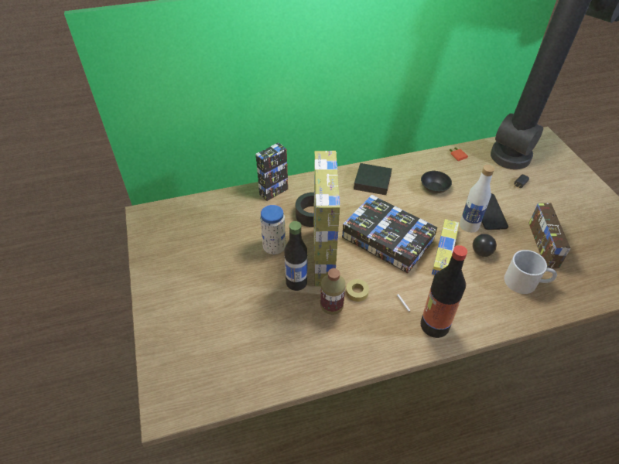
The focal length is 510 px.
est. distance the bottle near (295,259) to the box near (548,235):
0.73 m
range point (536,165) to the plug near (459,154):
0.27 m
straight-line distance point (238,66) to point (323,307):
0.81 m
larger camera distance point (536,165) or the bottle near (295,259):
point (536,165)
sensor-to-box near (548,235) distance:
1.44 m
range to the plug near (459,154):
1.79 m
